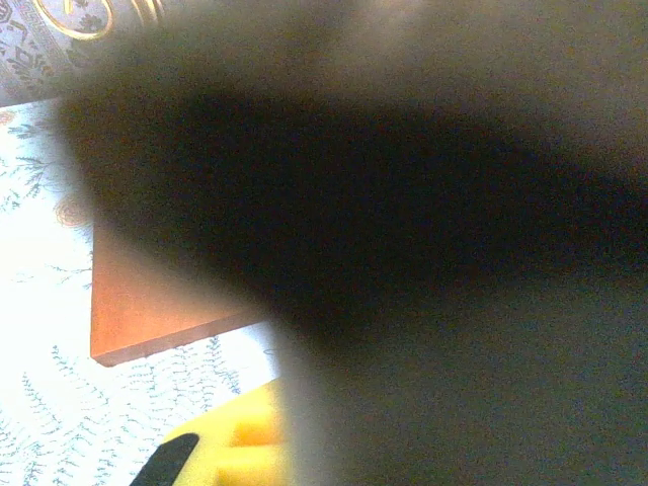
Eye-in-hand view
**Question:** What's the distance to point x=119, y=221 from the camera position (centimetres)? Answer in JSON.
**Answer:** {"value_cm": 26.4}

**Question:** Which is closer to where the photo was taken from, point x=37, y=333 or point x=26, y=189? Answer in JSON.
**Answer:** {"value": "point x=37, y=333"}

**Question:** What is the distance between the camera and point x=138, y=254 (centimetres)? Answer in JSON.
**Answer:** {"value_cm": 24.7}

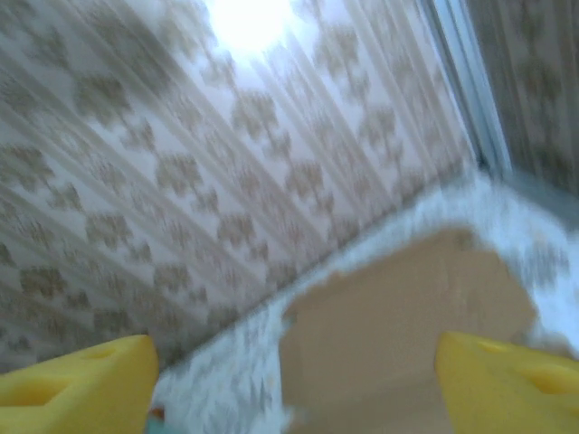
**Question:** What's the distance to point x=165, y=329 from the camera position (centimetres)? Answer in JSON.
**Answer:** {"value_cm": 66.1}

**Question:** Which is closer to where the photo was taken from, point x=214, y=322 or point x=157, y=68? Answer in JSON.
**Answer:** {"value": "point x=157, y=68"}

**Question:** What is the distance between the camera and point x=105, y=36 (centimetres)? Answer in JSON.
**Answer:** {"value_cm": 40.4}

